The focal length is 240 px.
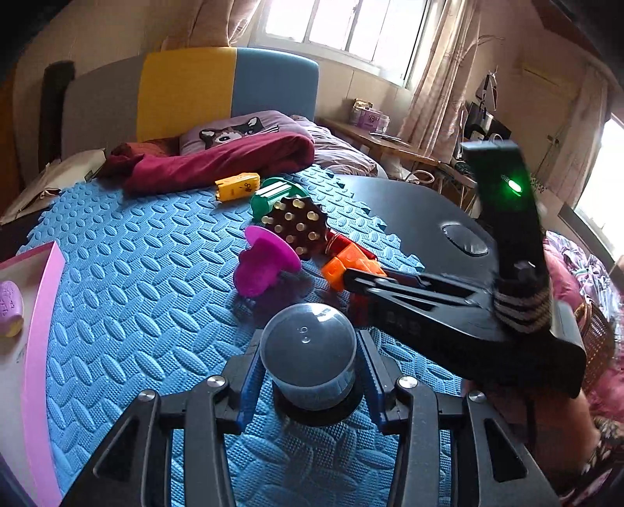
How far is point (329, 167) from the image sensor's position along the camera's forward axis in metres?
0.560

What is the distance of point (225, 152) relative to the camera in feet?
1.046

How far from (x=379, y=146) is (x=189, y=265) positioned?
95.9 centimetres

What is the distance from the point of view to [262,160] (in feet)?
1.097

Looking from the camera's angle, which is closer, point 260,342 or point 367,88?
point 260,342

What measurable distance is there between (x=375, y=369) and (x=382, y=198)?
0.466 meters

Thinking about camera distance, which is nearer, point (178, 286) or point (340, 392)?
point (340, 392)

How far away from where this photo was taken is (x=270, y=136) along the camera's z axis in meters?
0.365

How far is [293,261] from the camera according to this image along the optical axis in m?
0.185

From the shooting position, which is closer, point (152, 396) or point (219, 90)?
point (152, 396)

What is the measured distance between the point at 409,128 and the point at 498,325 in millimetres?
1758

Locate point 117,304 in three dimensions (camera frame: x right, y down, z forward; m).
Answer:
(-0.162, 0.027, 0.153)

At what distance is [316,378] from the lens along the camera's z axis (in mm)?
97

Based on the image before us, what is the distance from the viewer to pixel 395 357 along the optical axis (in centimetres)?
18.1

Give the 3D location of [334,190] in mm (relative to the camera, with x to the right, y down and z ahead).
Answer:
(42, -143, 395)

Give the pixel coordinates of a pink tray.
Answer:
(43, 312)

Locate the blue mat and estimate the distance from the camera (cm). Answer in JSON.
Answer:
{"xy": [129, 281], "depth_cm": 17.1}

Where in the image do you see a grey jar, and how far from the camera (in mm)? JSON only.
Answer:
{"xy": [308, 353], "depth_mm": 102}

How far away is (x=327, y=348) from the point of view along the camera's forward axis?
0.338 ft

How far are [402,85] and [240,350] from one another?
190.8cm
